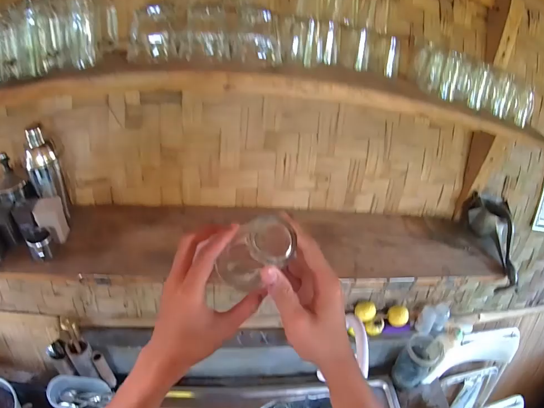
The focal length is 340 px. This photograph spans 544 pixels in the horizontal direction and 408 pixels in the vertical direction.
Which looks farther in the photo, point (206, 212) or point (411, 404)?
point (411, 404)

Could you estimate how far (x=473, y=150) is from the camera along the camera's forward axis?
70.2 cm

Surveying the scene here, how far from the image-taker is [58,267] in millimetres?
487

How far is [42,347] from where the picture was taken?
0.741m

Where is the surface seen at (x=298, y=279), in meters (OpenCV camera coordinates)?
(0.031, 0.083, 0.375)

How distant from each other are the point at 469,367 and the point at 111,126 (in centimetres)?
131.8

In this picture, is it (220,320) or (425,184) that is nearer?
(220,320)

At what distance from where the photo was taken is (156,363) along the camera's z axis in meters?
0.294

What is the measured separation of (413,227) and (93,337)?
81.8 cm

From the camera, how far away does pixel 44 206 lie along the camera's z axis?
49.8 cm

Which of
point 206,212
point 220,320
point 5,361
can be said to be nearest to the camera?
point 220,320

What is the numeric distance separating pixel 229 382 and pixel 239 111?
2.142ft

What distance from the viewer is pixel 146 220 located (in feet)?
2.029

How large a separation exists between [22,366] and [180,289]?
0.905 m

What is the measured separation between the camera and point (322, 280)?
323 millimetres

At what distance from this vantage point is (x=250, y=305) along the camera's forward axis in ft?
1.099

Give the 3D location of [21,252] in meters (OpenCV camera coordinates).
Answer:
(-0.454, 0.074, 0.499)

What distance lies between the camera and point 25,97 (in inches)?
20.29

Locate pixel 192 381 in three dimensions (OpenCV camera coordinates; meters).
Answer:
(-0.196, 0.452, 0.777)

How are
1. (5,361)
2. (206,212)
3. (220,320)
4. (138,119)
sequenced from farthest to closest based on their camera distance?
(5,361) → (206,212) → (138,119) → (220,320)

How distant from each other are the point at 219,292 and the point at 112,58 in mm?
390

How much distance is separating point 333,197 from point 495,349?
886 mm

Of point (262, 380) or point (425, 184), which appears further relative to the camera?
point (262, 380)
